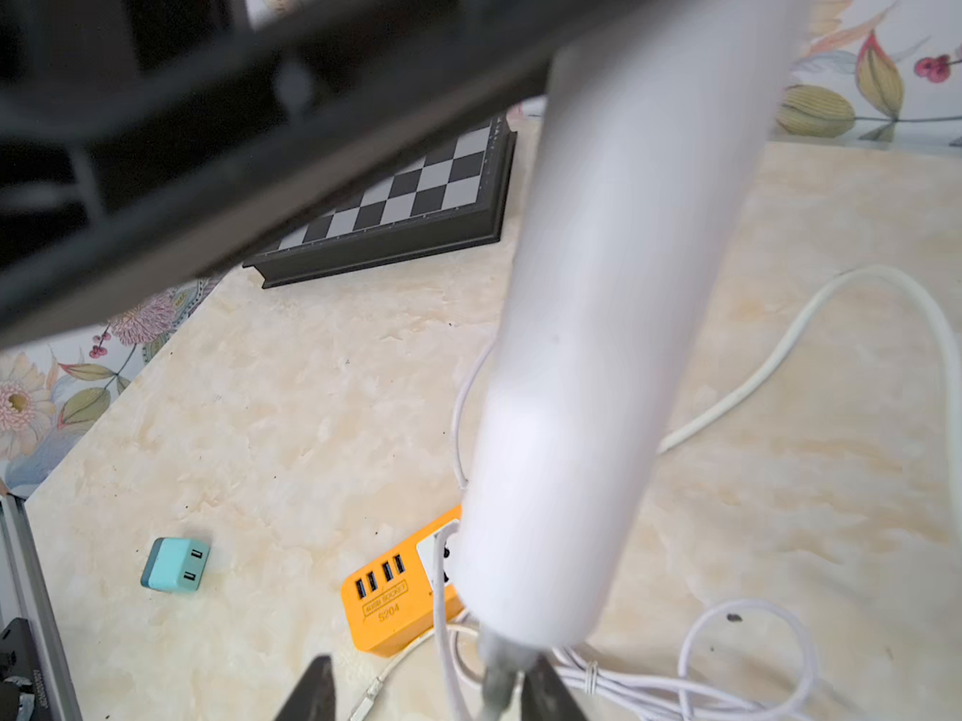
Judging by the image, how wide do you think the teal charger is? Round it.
5 centimeters wide.
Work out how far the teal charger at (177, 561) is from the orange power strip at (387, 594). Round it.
~22 centimeters
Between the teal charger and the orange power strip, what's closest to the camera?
The orange power strip is in front.
